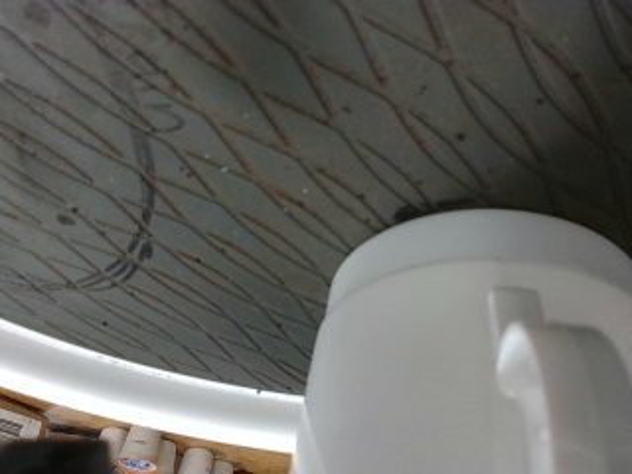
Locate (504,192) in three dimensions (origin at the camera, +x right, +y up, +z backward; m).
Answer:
(0.030, 0.007, -0.103)

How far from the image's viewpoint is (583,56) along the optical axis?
82 millimetres

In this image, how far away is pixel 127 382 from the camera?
165 mm

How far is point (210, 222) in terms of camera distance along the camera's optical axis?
0.386 feet

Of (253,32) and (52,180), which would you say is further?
(52,180)

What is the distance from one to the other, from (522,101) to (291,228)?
0.05 m

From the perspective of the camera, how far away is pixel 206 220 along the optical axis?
0.12 metres

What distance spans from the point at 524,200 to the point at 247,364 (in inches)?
3.48

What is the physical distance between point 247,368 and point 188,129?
0.269 ft

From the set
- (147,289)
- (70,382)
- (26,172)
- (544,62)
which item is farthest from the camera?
(70,382)

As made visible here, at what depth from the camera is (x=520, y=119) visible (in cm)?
9.1

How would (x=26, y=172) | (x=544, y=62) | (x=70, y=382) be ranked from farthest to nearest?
(x=70, y=382)
(x=26, y=172)
(x=544, y=62)

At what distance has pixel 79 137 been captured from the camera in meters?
0.10

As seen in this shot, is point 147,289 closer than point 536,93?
No

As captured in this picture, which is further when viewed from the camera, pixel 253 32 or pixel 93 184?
pixel 93 184

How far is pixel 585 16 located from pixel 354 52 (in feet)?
0.10

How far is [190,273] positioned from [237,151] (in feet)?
0.13

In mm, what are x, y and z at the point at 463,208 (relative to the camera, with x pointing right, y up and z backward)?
(24, 5, -107)

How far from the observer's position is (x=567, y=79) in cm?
8.5

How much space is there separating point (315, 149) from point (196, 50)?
24 mm

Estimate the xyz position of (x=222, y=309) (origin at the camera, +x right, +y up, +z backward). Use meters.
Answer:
(-0.024, -0.017, -0.141)

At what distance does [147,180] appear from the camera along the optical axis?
11.0cm

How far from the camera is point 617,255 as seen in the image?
108mm
